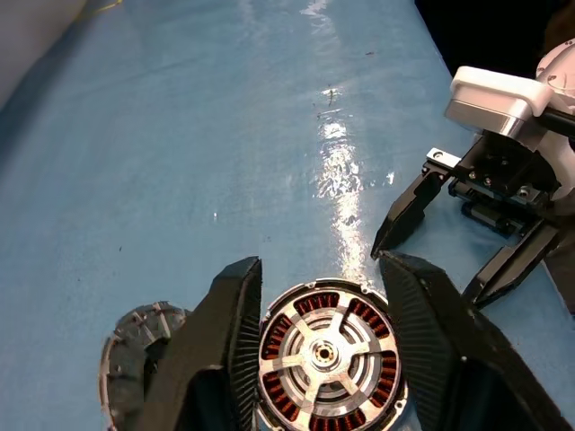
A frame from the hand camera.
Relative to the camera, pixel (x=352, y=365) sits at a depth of 201 mm.
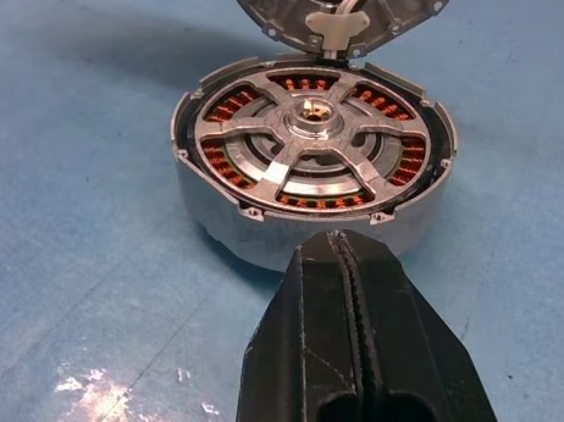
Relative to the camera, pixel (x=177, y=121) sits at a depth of 166 mm.
